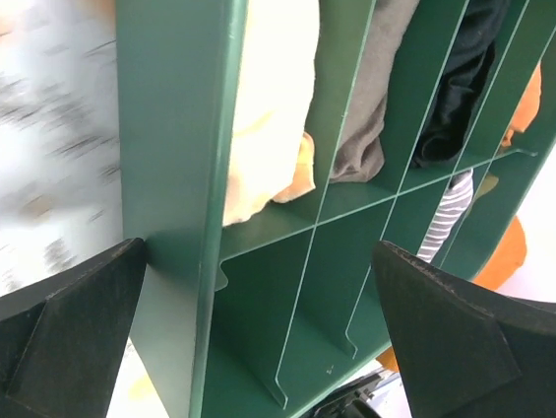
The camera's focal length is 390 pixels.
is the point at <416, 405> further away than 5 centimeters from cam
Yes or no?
Yes

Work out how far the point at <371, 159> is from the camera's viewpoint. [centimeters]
Roughly 19.2 centimeters

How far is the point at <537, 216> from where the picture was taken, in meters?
Roughly 0.693 meters

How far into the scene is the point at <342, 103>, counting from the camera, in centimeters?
Roughly 14.0 centimeters

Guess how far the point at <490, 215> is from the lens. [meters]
Roughly 0.327 meters

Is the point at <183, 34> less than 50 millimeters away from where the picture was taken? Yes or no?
No

